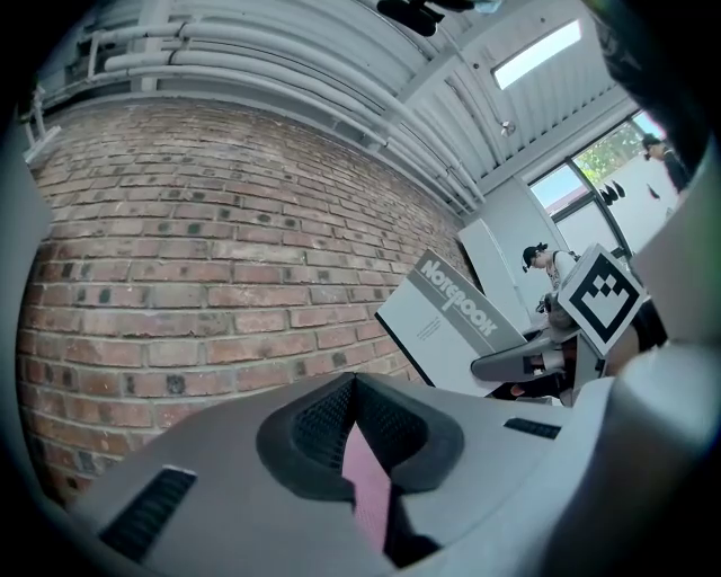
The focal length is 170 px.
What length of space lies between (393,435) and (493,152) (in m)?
3.04

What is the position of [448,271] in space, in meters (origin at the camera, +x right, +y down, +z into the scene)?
(0.115, -0.023, 0.203)

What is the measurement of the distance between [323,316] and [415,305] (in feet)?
0.90

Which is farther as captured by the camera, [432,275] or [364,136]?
[364,136]

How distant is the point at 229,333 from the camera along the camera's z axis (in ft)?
0.96

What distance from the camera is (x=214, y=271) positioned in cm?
31.5

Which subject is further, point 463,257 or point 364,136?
point 463,257

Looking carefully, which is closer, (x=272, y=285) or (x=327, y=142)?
(x=272, y=285)

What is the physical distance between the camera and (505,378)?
13.9 cm

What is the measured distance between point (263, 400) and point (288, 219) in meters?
0.53

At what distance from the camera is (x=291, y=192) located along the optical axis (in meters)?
0.53

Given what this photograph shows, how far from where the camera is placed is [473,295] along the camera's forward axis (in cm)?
18.2

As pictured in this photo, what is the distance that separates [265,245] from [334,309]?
25.5 cm

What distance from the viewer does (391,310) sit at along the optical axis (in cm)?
25.1

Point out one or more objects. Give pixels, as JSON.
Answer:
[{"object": "tall window", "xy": [586, 170]}]

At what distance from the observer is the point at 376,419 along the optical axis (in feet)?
0.27

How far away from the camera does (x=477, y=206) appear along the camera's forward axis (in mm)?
2078

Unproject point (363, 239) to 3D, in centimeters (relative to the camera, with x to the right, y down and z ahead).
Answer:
(1.7, -19.6, 65.8)
